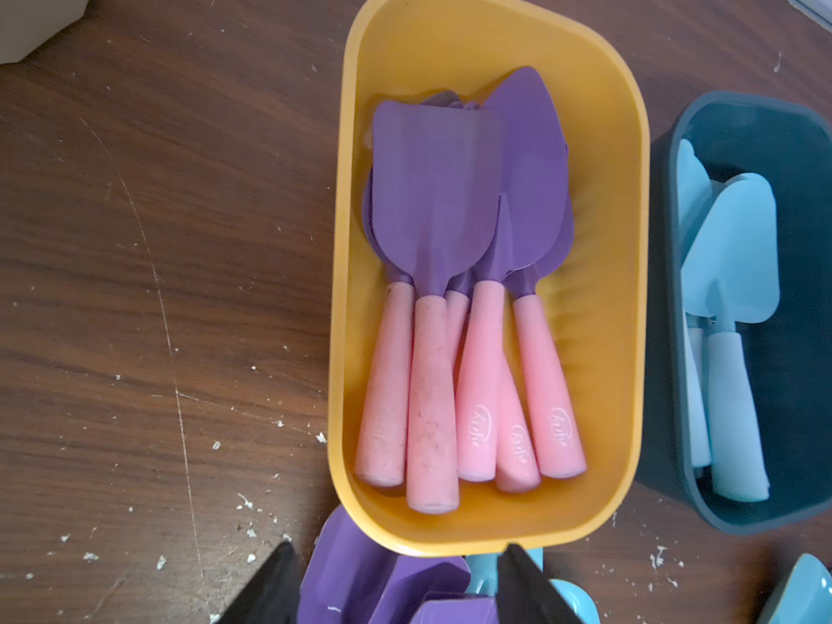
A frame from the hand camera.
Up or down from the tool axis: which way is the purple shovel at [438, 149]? up
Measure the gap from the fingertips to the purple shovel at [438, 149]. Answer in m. 0.183
